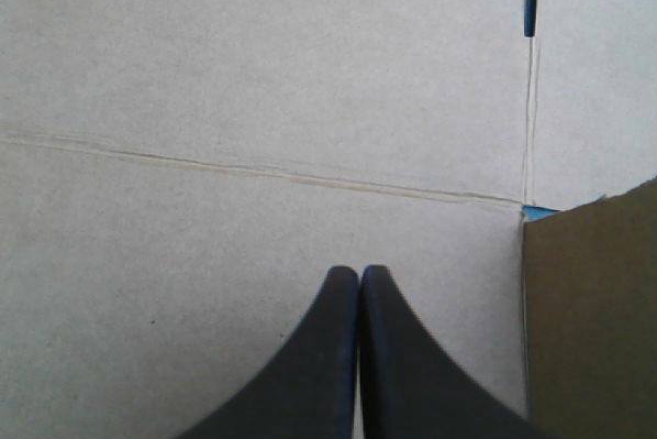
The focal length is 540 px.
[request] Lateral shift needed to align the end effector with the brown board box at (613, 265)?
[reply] Right 6.7 centimeters.
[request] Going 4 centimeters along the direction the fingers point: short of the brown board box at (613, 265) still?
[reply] No.
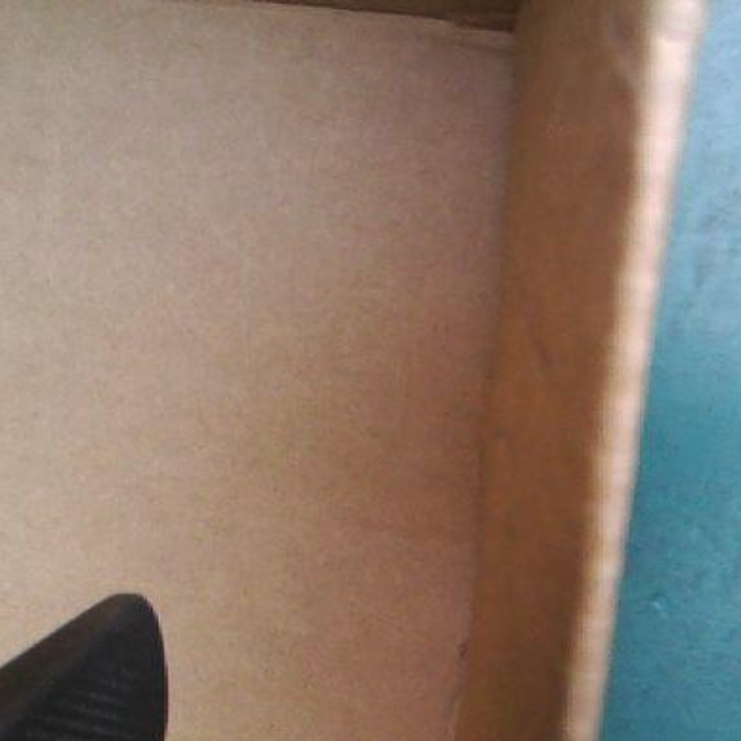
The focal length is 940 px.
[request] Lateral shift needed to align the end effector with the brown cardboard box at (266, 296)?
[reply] Left 4.2 centimeters.
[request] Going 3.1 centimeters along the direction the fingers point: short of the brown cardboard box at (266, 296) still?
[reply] Yes.
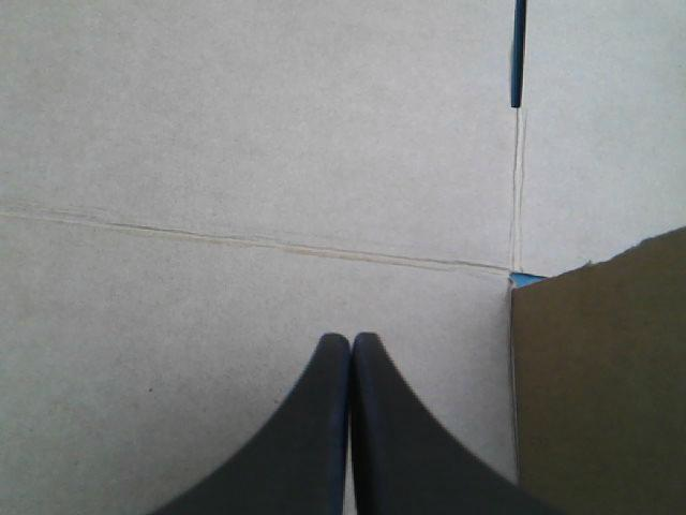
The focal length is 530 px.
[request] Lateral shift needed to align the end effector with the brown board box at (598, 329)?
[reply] Right 6.7 centimeters.
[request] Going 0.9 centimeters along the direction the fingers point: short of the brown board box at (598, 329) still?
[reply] Yes.
